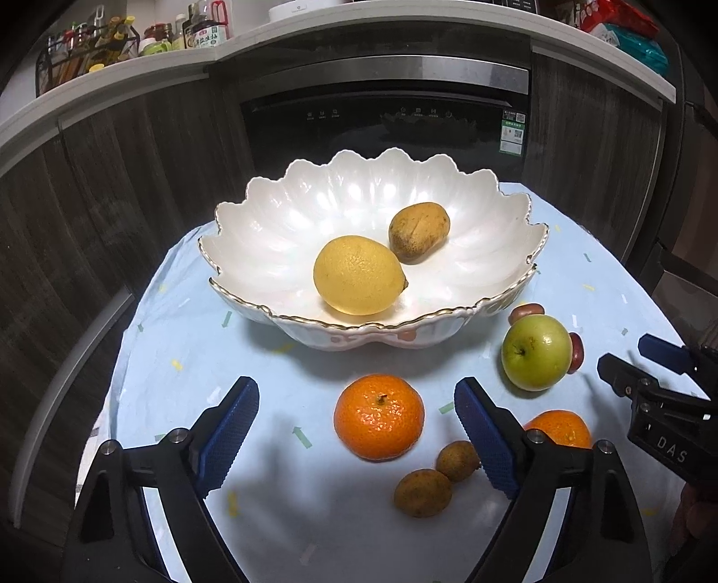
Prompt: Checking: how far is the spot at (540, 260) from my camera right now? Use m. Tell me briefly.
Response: Relative to the camera, the spot at (540, 260) sits at a depth of 0.24 m.

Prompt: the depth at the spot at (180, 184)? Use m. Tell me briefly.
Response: In this image, the depth of the spot at (180, 184) is roughly 0.43 m.

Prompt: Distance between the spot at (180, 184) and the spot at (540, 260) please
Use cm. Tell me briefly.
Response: Straight-line distance, the spot at (180, 184) to the spot at (540, 260): 61 cm.

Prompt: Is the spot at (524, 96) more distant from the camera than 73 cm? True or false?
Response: false

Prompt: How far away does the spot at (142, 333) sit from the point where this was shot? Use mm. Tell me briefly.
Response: From the viewpoint of this photo, the spot at (142, 333) is 198 mm away.

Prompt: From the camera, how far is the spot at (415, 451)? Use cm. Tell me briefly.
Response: From the lens, the spot at (415, 451) is about 13 cm away.

